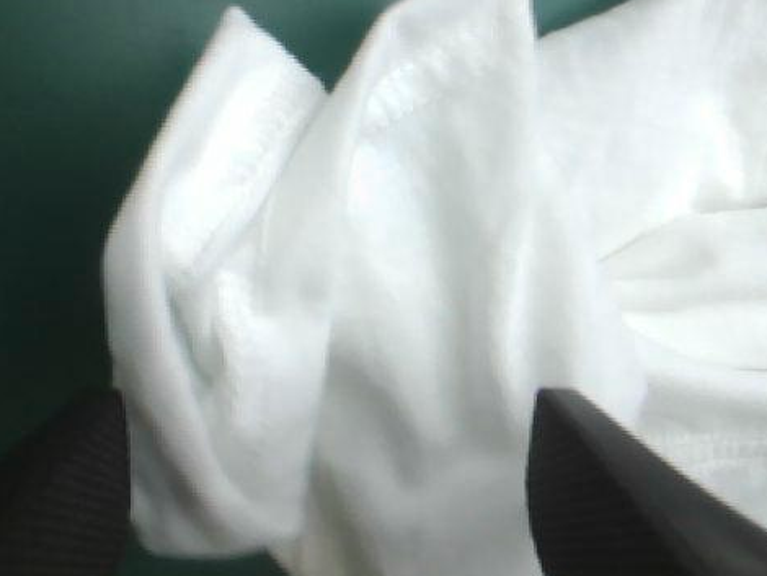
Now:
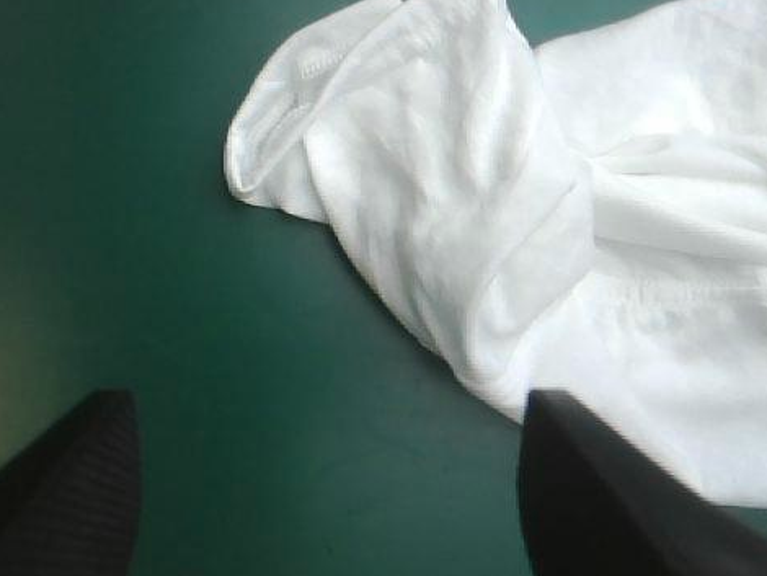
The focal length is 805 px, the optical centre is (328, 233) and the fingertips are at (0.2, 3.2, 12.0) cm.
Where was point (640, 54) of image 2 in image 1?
[654, 75]
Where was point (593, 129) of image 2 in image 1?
[588, 223]
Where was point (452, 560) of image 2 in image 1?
out of view
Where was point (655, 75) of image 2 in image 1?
[671, 105]
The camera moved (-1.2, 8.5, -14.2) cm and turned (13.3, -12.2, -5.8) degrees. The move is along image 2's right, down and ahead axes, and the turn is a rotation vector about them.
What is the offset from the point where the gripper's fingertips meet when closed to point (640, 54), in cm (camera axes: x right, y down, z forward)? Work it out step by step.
In image 1: (654, 75)
Lens distortion: small
Without the rotation = (654, 75) rotated by (-13.3, 12.2, 5.8) degrees = (876, 303)
Disparity in y = 303 − 54 = 249 px
Pixels from centre = 303 − 233 = 70 px
Depth = (focal length × move down − pixels from centre × move ahead) / disparity = (805 × 8.5 − 70 × (-14.2)) / 249 = (6842.5 − (-994)) / 249 = 7836.5 / 249 = 31.5 cm
Right of the camera = (x − centre x) × depth / focal length = (640 − 328) × 31.5 / 805 = 12.2 cm
Down from the camera = (y − centre y) × depth / focal length = (54 − 233) × 31.5 / 805 = -7.0 cm
From the fingertips = (right, down, depth) − fingertips = (12.2, -7.0, 31.5) − (0.2, 3.2, 12.0) = (12.0, -10.2, 19.5) cm
Would the fingertips close on that exact spot? no
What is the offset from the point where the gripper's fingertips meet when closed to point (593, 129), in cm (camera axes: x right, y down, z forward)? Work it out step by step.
In image 1: (588, 223)
Lens distortion: small
Without the rotation = (588, 223) rotated by (-13.3, 12.2, 5.8) degrees = (796, 462)
Disparity in y = 462 − 129 = 333 px
Pixels from centre = 462 − 233 = 229 px
Depth = (focal length × move down − pixels from centre × move ahead) / disparity = (805 × 8.5 − 229 × (-14.2)) / 333 = (6842.5 − (-3251.8)) / 333 = 10094.3 / 333 = 30.3 cm
Right of the camera = (x − centre x) × depth / focal length = (593 − 328) × 30.3 / 805 = 10.0 cm
Down from the camera = (y − centre y) × depth / focal length = (129 − 233) × 30.3 / 805 = -3.9 cm
From the fingertips = (right, down, depth) − fingertips = (10.0, -3.9, 30.3) − (0.2, 3.2, 12.0) = (9.8, -7.1, 18.3) cm
Would the fingertips close on that exact spot? no
